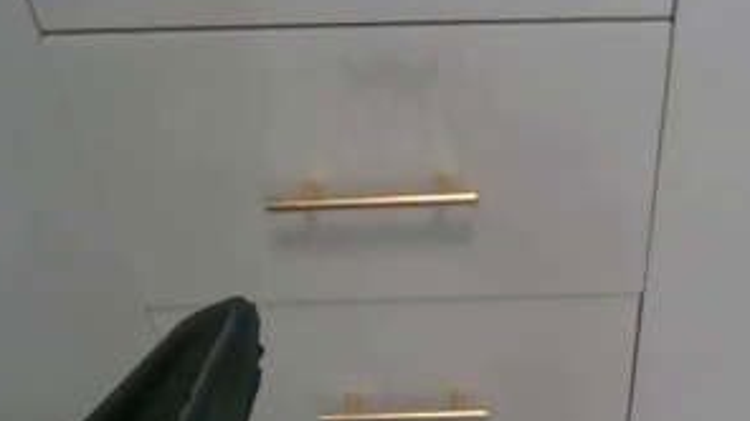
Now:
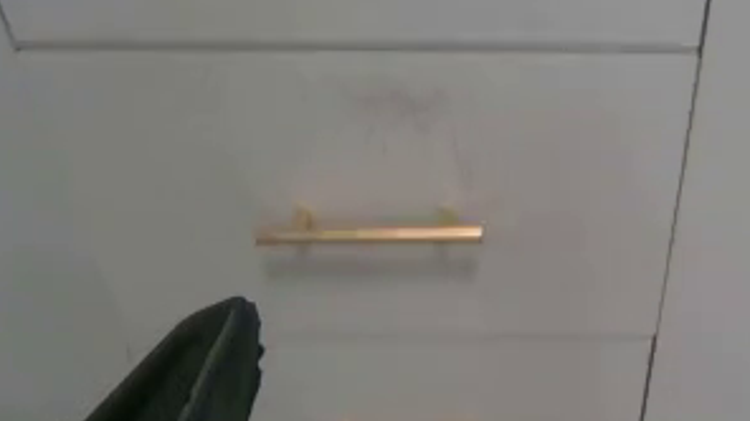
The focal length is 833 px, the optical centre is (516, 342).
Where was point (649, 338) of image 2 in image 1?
[637, 296]
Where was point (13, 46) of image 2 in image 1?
[39, 33]
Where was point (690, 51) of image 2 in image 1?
[663, 20]
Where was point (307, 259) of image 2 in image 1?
[314, 228]
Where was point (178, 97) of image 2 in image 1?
[192, 76]
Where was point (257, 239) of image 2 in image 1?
[267, 209]
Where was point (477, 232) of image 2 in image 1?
[472, 195]
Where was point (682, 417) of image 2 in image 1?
[671, 373]
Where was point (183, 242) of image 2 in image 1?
[198, 214]
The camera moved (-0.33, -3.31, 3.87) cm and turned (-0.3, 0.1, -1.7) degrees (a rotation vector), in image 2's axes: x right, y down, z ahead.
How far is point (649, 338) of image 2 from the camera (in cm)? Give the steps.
Match in image 1: (637, 296)
Lens distortion: small
With the camera's turn undone = (637, 296) rotated by (0.3, -0.1, 1.7) degrees = (637, 295)
Shift in y = 295 - 338 = -43 px
Pixels from centre = 295 - 342 = -47 px
Depth = (focal length * move down - pixels from centre * move ahead) / shift = (833 * (-3.31) - (-47) * 3.87) / (-43) = (-2757.23 - (-181.89)) / (-43) = -2575.34 / (-43) = 59.9 cm
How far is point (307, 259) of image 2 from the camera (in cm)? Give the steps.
Match in image 1: (314, 228)
Lens distortion: small
With the camera's turn undone = (314, 228) rotated by (0.3, -0.1, 1.7) degrees = (316, 218)
Shift in y = 218 - 259 = -41 px
Pixels from centre = 218 - 342 = -124 px
Depth = (focal length * move down - pixels from centre * move ahead) / shift = (833 * (-3.31) - (-124) * 3.87) / (-41) = (-2757.23 - (-479.88)) / (-41) = -2277.35 / (-41) = 55.5 cm
